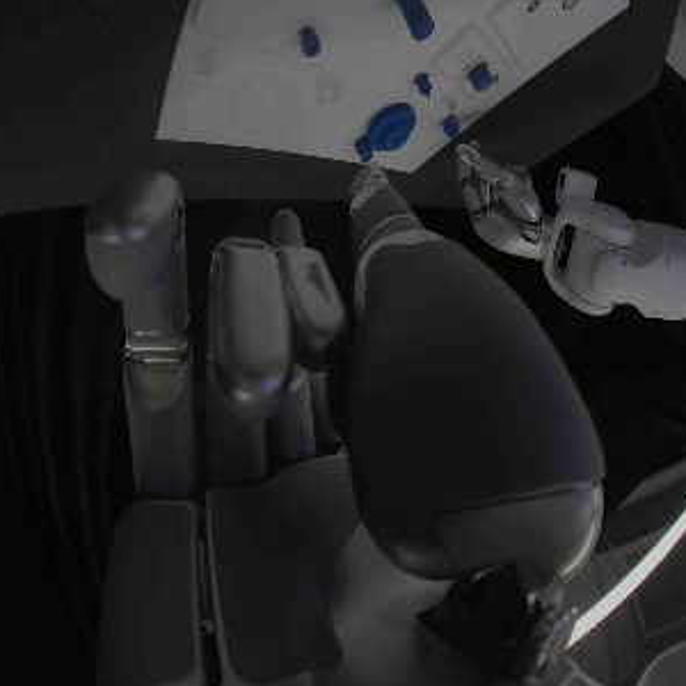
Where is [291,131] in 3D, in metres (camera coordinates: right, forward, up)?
(-0.055, 0.281, 0.171)

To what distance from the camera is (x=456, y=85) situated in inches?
11.05

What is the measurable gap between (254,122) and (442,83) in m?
0.205

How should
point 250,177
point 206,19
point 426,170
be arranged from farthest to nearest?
point 426,170 → point 250,177 → point 206,19

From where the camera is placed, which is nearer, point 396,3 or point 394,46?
point 396,3

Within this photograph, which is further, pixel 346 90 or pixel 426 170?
pixel 426 170

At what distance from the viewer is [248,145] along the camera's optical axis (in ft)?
0.908

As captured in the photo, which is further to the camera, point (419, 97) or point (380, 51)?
point (419, 97)

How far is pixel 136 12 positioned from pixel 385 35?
0.180 m

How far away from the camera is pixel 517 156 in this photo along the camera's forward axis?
1.781 ft

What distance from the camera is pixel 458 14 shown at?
18.7 cm

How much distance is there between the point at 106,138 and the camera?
195mm

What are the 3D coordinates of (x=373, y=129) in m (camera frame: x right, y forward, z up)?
(0.033, 0.303, 0.188)

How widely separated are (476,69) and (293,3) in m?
0.209

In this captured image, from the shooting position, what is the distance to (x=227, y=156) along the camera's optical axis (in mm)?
286

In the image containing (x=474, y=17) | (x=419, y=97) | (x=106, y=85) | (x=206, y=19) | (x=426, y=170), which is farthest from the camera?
(x=426, y=170)

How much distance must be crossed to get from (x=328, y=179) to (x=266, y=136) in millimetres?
150

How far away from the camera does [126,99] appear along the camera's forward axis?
17.3 cm

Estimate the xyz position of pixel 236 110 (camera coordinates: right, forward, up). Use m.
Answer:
(-0.096, 0.227, 0.158)

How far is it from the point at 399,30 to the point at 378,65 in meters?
0.049

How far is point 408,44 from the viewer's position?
212 millimetres

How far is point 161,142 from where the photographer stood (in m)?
0.230

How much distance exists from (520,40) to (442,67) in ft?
0.309
